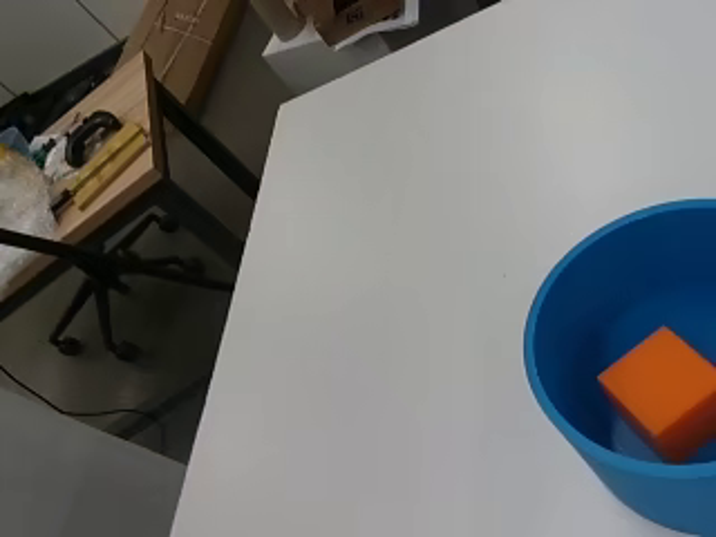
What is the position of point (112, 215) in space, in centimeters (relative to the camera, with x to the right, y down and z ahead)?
(-51.6, -11.0, 142.2)

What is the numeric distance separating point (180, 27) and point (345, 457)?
3198 millimetres

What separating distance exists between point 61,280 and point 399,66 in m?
2.59

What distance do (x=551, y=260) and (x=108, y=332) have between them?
215.3 centimetres

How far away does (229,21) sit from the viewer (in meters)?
3.51

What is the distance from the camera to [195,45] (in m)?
3.31

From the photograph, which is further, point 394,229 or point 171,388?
point 171,388

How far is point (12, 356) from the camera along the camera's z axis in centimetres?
288.6

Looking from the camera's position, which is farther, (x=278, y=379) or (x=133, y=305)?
(x=133, y=305)

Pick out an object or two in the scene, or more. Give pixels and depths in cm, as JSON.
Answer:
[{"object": "orange cube", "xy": [661, 390], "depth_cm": 39.8}, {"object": "blue bowl", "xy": [571, 336], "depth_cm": 44.7}]

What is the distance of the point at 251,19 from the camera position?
3514 mm

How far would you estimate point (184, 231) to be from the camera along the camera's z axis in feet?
8.76

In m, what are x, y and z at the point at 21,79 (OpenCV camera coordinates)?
(-2.125, -1.185, 4.283)

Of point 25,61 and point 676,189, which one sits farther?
point 25,61

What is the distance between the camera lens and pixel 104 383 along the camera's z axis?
240.4cm

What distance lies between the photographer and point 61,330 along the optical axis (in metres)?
2.63

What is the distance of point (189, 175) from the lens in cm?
294.8

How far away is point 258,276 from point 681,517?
49.7 centimetres
